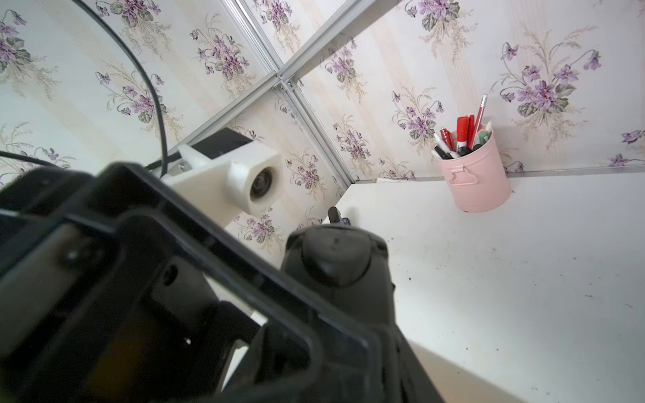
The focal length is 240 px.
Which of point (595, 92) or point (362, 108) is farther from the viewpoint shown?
point (362, 108)

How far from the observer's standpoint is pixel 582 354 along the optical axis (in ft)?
0.782

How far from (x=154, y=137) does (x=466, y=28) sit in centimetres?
66.0

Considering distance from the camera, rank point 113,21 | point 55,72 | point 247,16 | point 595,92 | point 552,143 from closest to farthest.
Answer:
point 595,92 → point 552,143 → point 55,72 → point 113,21 → point 247,16

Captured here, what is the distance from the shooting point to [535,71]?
36.3 cm

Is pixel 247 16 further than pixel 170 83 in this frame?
Yes

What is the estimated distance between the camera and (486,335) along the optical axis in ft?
0.969

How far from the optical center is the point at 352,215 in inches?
26.45

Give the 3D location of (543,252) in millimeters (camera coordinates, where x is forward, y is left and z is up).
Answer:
(324, -301, -64)

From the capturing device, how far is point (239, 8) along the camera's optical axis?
62.6 centimetres

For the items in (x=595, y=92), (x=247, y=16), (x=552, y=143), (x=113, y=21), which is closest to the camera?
(x=595, y=92)

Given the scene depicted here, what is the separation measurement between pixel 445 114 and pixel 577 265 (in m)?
0.318

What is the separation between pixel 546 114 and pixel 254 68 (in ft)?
2.186

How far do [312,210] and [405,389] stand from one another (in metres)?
0.739

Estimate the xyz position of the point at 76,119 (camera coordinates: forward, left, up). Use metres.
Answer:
(0.483, 0.497, 0.156)

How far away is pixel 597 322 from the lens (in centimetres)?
24.8

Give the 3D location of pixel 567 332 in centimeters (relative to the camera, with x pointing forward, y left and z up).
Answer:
(25.6, -26.3, -13.1)

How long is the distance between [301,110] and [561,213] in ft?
2.073

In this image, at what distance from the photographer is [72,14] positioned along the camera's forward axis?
0.469 meters

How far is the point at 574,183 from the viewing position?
1.197 feet

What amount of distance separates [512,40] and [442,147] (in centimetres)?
16.9

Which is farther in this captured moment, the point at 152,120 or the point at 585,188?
the point at 152,120

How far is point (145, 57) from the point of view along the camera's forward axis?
0.540 metres
